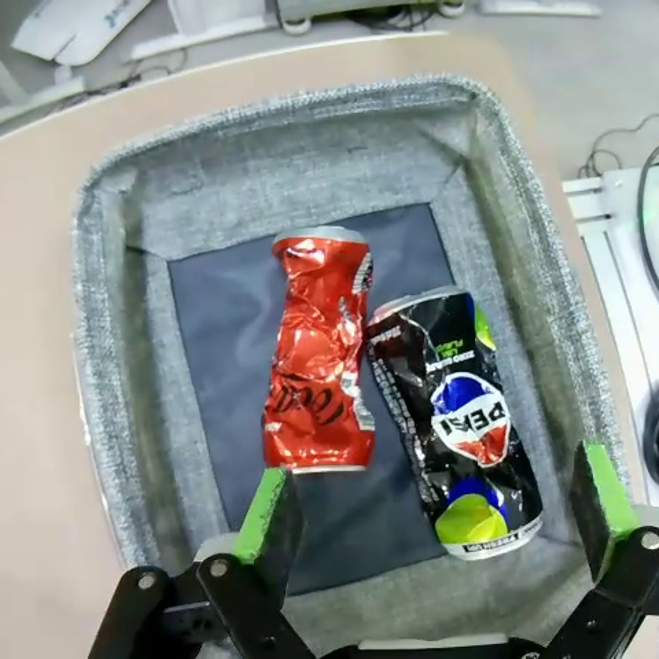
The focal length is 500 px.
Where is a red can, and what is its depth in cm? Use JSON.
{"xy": [321, 352], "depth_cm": 23.6}
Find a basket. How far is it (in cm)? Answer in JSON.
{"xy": [122, 288], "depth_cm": 23.7}
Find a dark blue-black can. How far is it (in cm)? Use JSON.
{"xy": [459, 422], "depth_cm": 22.6}
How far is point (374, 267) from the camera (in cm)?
28.6
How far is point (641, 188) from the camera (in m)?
0.44
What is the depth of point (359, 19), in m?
1.23
